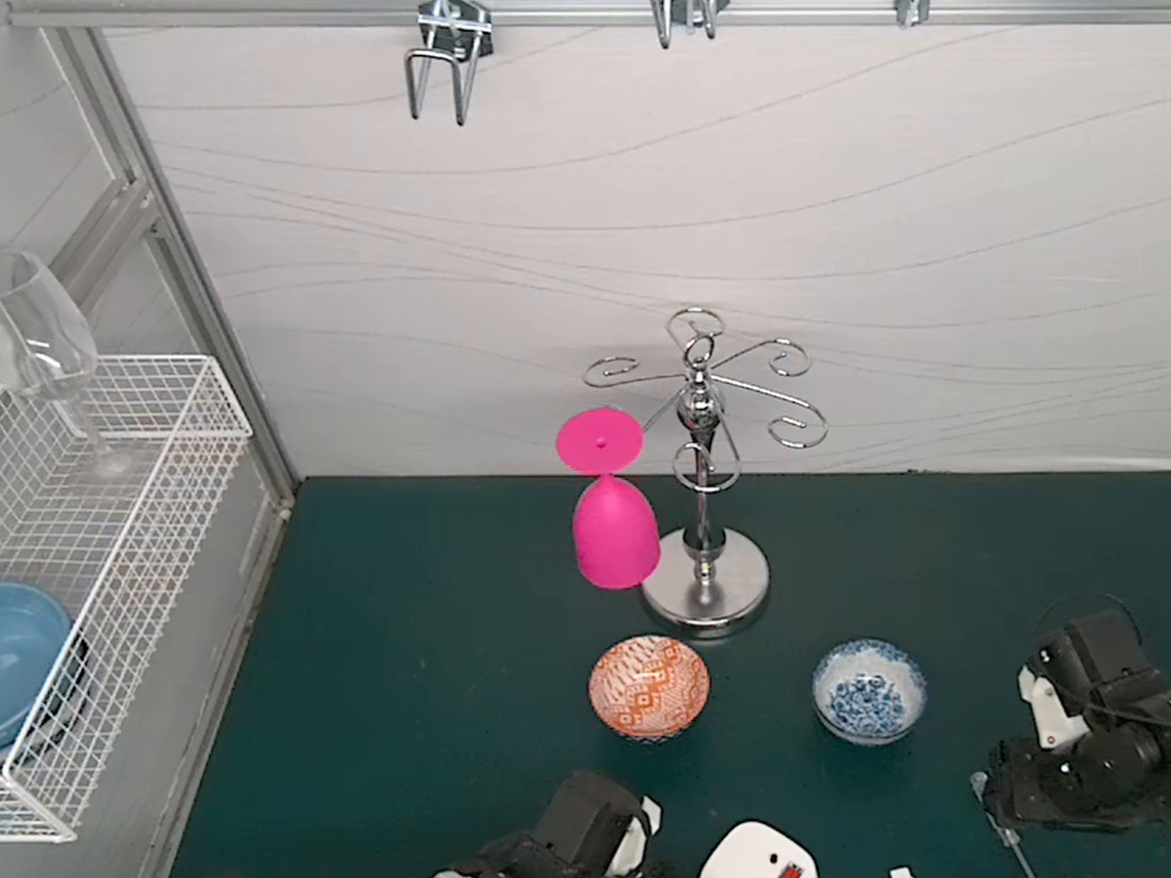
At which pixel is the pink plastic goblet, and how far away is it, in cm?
(617, 525), 92.4 cm
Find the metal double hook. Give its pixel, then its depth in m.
(456, 26), 0.795 m
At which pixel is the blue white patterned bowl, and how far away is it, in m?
(864, 691), 1.024 m
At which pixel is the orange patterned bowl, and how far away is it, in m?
(652, 686), 1.023 m
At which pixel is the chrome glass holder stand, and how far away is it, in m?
(705, 575), 1.110 m
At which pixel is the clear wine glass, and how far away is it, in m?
(39, 347), 0.703 m
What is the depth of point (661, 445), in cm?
85.6
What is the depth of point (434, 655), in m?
1.067
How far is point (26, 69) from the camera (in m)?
0.805
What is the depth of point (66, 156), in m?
0.877
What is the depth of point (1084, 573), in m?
1.155
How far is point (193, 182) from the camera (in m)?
0.957
